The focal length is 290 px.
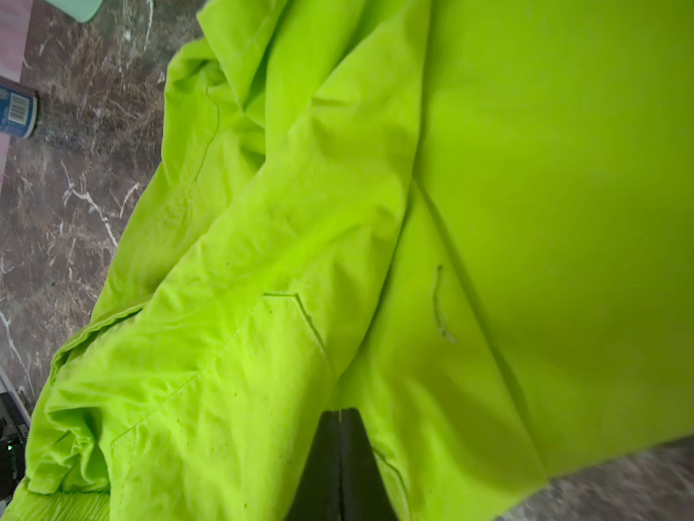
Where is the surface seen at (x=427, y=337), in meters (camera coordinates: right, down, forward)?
(0.033, 0.030, 0.123)

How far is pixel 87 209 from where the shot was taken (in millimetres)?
311

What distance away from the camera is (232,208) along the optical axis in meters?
0.12

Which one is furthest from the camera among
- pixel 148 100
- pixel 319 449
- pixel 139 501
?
pixel 148 100

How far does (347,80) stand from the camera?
0.363 feet

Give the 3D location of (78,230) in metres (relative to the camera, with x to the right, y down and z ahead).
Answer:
(-0.306, -0.032, 0.320)

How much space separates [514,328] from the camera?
12.4cm

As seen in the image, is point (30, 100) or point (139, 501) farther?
point (30, 100)

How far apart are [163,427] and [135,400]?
0.84 inches

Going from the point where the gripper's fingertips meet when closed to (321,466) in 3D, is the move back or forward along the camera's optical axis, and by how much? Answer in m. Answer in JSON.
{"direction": "back", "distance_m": 0.026}

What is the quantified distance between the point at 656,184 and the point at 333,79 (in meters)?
0.12

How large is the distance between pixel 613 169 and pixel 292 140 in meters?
0.12

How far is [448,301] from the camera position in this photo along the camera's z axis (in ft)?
0.41

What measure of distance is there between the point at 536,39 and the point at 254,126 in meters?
0.14

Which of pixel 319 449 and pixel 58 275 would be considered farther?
pixel 58 275

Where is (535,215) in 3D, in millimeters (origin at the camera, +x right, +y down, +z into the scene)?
(75, -16, 119)

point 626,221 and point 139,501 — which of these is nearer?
point 626,221

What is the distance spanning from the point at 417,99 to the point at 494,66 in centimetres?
3.7

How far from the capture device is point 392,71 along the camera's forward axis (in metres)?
0.11

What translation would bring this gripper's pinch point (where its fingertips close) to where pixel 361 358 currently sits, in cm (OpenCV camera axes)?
(1.0, -1.0, 3.5)

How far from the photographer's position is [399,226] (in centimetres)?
12.6

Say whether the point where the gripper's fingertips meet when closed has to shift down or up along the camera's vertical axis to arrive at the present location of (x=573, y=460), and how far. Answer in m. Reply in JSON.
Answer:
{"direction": "down", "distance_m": 0.022}

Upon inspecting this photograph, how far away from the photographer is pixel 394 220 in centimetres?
12.4

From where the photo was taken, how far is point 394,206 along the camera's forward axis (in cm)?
12.3

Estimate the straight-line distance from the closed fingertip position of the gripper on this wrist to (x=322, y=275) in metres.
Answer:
0.05

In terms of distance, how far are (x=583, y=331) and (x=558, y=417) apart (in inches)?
1.30

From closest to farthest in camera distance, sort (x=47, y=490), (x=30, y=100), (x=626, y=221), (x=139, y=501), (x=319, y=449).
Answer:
(x=319, y=449) < (x=626, y=221) < (x=139, y=501) < (x=47, y=490) < (x=30, y=100)
